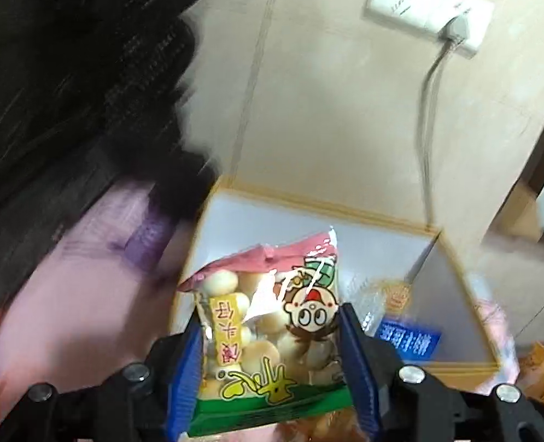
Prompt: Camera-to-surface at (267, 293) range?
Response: 4.4 in

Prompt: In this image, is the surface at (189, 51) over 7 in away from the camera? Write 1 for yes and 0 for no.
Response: 1

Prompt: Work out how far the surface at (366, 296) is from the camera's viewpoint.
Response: 15.7 in

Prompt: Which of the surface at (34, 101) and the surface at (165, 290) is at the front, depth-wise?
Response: The surface at (34, 101)

